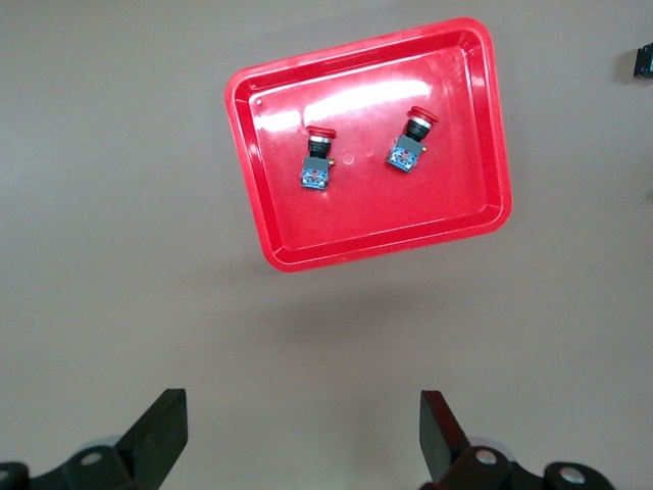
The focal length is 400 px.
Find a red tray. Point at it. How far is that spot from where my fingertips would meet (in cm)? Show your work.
Where the fingertips would meet: at (304, 399), depth ≈ 16.4 cm
Red tray: at (357, 89), depth ≈ 50.9 cm
Forward = object depth - fingertip depth = 50.9 - 16.4 = 34.5 cm
Right of the fingertips ≈ 4.6 cm
Down from the fingertips ≈ -26.9 cm
Straight-line distance = sqrt(forward^2 + right^2 + down^2) = sqrt(34.5^2 + 4.6^2 + (-26.9)^2) = 44.0 cm
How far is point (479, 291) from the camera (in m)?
0.561
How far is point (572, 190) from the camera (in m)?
0.530
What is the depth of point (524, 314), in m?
0.566
